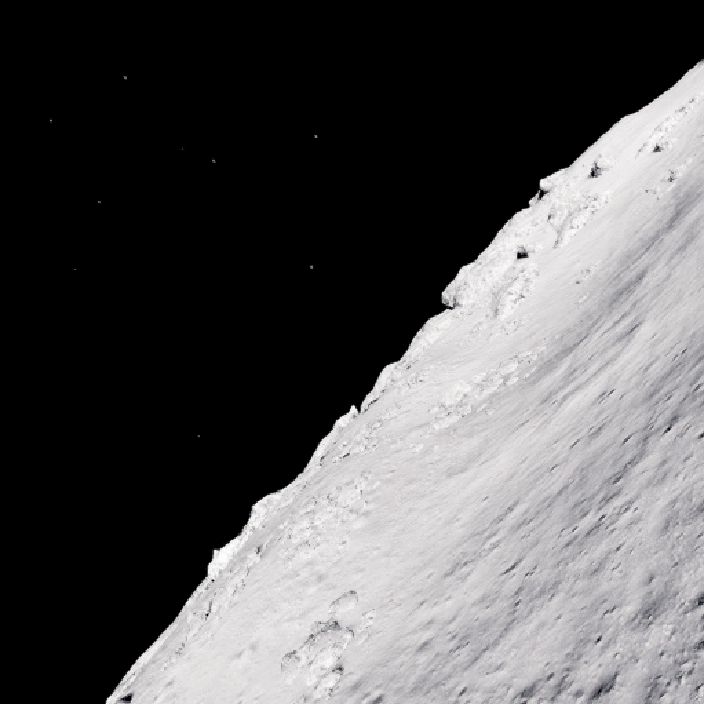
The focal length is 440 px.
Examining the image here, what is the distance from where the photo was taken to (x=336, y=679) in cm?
1683

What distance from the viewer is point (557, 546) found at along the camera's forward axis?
517 inches

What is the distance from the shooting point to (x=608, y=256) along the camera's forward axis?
144ft

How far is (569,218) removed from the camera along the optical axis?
61.0 m

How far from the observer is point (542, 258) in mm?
59524

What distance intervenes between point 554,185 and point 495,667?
80.9 m

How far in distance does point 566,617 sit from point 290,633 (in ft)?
54.3

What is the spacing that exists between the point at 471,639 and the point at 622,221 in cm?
5066

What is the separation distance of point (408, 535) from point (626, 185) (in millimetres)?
56706

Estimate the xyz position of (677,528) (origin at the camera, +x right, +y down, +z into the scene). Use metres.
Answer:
(6.96, 3.74, 9.90)

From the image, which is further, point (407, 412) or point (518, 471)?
point (407, 412)

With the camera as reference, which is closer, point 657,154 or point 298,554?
point 298,554

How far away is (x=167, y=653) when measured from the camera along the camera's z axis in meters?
33.4

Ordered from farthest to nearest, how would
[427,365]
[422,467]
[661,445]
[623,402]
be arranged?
[427,365], [422,467], [623,402], [661,445]

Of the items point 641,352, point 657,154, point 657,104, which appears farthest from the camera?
point 657,104

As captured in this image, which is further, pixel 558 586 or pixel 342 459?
pixel 342 459

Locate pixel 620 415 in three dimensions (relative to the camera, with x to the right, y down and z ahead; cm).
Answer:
(957, 221, 1619)

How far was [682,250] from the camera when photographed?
26.2 m

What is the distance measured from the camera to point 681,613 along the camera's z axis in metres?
8.23

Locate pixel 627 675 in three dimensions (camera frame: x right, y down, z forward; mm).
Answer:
(4809, 5630, 8190)

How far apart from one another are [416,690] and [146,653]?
3747 cm

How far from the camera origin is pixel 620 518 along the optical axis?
11768 millimetres

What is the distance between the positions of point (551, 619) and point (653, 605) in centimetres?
279
